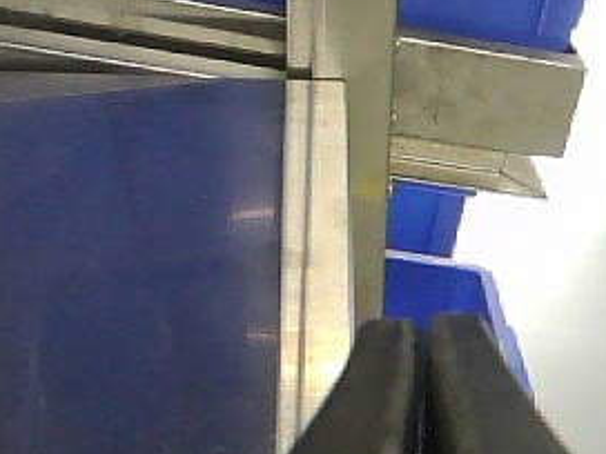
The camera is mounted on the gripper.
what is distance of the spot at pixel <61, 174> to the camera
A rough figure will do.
0.54 m
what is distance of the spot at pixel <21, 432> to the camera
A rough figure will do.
0.37 m
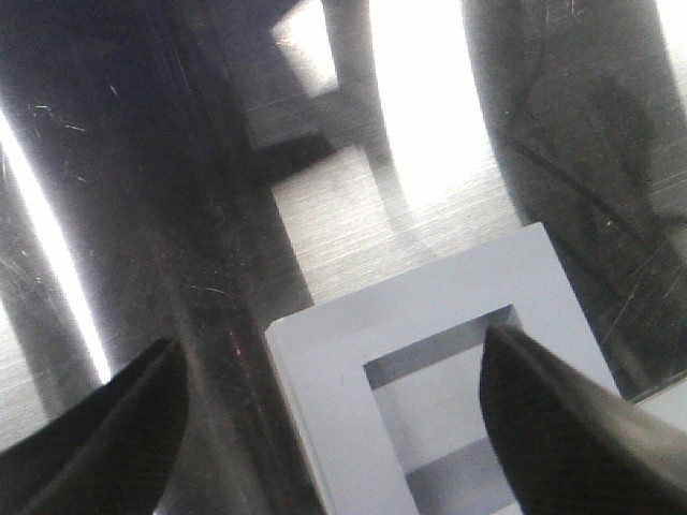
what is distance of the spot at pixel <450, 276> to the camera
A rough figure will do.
0.17 m
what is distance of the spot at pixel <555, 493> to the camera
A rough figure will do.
0.09 m
